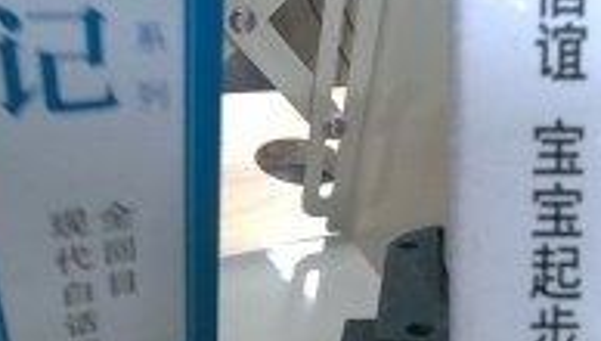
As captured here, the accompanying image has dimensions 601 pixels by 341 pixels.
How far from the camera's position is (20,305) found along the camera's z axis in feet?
0.250

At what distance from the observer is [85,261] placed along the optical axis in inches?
3.03

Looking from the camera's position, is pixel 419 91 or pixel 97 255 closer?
pixel 97 255

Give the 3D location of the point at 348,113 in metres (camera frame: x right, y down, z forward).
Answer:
(0.021, -0.024, 0.290)

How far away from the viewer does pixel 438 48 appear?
0.238 meters

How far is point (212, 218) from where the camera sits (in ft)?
0.269

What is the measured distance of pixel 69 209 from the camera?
0.073 meters

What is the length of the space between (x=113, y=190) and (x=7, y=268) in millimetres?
13

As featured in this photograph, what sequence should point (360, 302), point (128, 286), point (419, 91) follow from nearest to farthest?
point (128, 286) → point (419, 91) → point (360, 302)

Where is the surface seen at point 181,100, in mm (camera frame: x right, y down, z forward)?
(-12, -7, 73)

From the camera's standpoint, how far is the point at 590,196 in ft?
0.194

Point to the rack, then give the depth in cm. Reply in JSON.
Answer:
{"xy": [407, 106], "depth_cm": 25.9}

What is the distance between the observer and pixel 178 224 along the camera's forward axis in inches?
3.15

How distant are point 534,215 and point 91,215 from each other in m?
0.045

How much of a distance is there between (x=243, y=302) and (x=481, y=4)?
8.97 inches

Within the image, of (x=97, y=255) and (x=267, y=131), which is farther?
(x=267, y=131)

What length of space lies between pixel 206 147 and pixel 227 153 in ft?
0.993

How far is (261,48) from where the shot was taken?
0.263 metres
